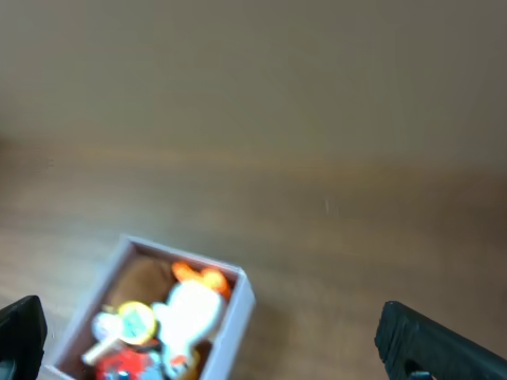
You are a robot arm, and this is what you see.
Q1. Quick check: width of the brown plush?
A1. About 83 millimetres.

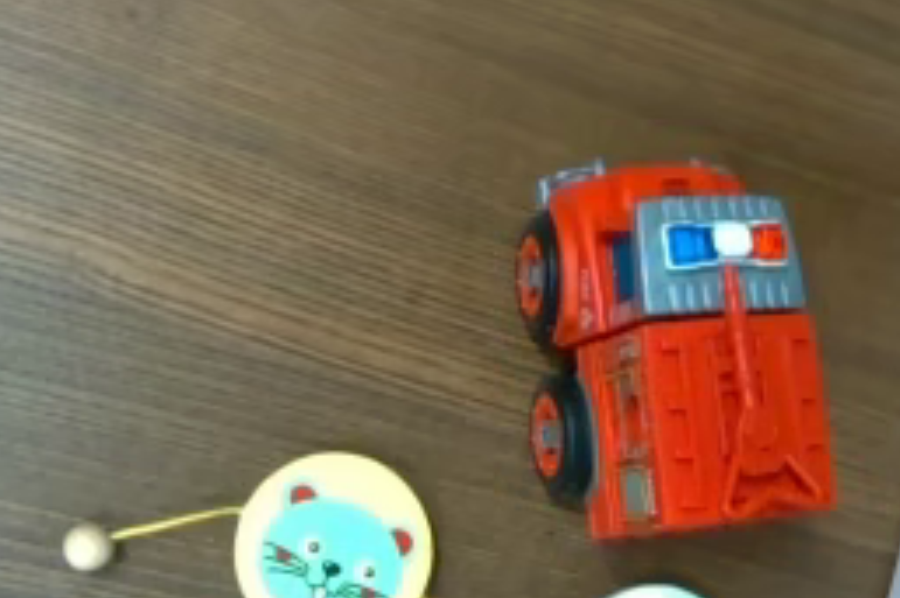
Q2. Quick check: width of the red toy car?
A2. About 63 millimetres.

